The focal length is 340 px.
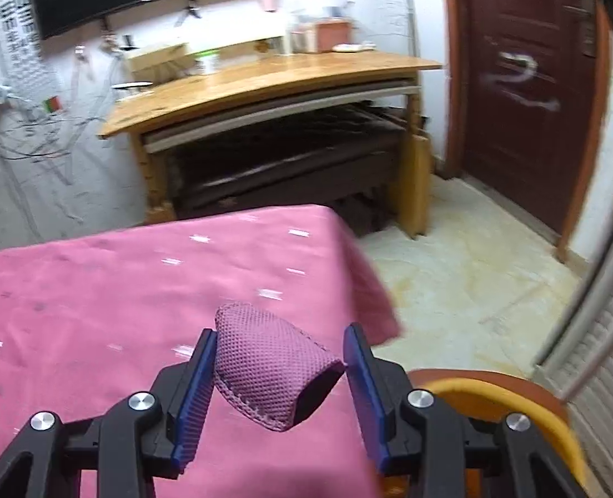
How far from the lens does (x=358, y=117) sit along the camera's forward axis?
1327 millimetres

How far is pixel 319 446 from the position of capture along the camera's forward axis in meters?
0.15

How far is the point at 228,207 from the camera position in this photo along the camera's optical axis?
1067mm

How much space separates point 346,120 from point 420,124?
29.6cm

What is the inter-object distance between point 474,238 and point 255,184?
1010 millimetres

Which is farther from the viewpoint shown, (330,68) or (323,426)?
(330,68)

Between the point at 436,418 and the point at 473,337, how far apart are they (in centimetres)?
113.7

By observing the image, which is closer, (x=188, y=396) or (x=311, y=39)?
(x=188, y=396)

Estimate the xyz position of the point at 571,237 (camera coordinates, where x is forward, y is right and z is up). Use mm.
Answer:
(1163, 1171, 51)

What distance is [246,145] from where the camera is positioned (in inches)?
47.33

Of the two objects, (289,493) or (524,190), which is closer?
(289,493)

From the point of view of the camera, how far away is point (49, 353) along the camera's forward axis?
19.9 centimetres

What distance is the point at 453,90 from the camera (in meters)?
1.54

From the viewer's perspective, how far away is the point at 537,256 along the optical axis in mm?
1287

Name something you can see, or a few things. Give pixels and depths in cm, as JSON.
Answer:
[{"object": "yellow-rimmed bin", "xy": [539, 415], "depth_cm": 23.0}, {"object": "dark red door", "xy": [528, 40], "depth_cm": 104.0}]

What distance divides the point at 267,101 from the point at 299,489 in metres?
0.98

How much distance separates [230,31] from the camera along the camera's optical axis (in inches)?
50.41

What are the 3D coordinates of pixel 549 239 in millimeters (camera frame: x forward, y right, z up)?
(1324, 1167, 47)
